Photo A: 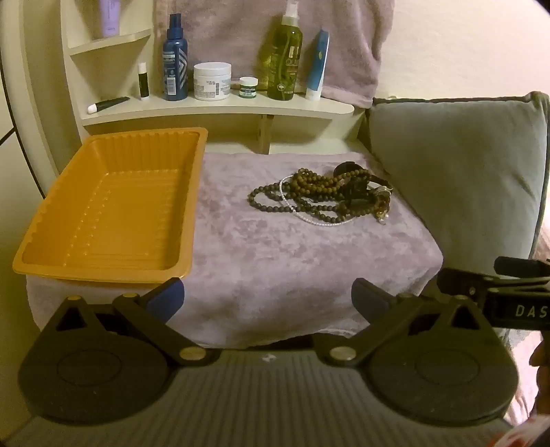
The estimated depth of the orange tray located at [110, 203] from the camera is 0.316 metres.
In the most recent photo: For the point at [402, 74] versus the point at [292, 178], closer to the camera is the point at [292, 178].
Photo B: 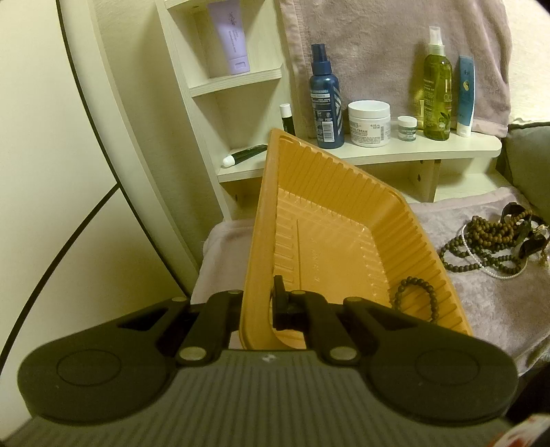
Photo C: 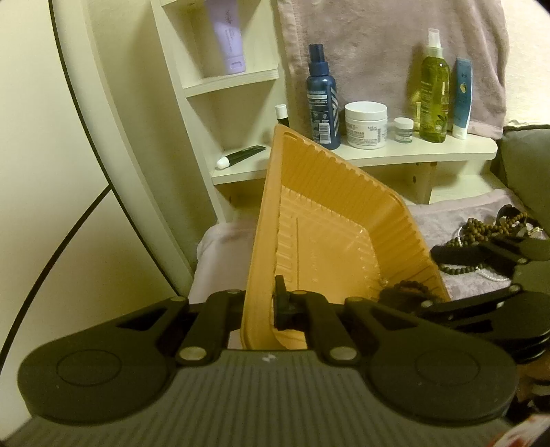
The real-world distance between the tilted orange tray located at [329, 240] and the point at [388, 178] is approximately 0.222 metres.
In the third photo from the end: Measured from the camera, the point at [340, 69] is 0.408 metres away.
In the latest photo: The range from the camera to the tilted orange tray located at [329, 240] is 0.280 metres.
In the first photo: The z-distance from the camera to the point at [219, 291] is 0.257 metres.
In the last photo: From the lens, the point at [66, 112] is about 0.280 metres away.
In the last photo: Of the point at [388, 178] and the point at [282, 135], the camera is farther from the point at [388, 178].
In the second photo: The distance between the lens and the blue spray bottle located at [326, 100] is 0.302 metres.
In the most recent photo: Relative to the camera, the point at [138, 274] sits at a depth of 0.462 metres.
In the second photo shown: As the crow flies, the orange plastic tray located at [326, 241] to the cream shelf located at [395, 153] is 0.158 metres.
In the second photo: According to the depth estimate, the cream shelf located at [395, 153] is 0.307 metres from the camera.
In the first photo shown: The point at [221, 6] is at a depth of 0.300 metres.
